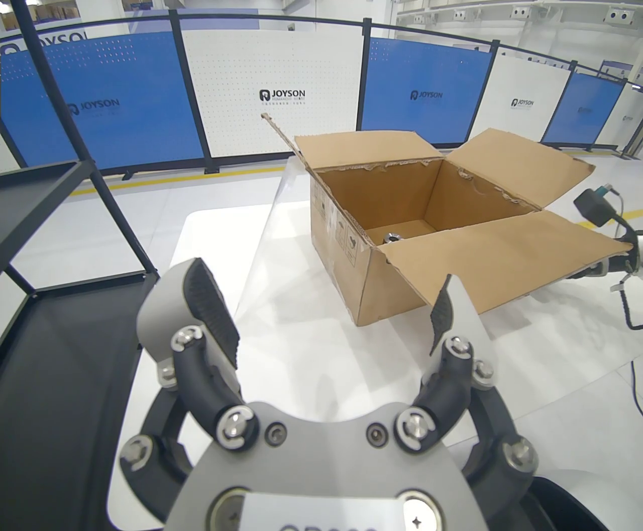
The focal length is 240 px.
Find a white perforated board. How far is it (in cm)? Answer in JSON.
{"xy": [231, 65], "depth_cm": 184.4}
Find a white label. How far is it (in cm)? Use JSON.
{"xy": [264, 511], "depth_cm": 4.8}
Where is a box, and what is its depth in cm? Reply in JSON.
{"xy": [467, 212], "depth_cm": 48.9}
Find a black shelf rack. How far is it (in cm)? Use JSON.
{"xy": [70, 349], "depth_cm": 54.2}
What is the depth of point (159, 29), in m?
1.57
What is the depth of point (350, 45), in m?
1.98
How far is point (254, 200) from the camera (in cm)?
194.8
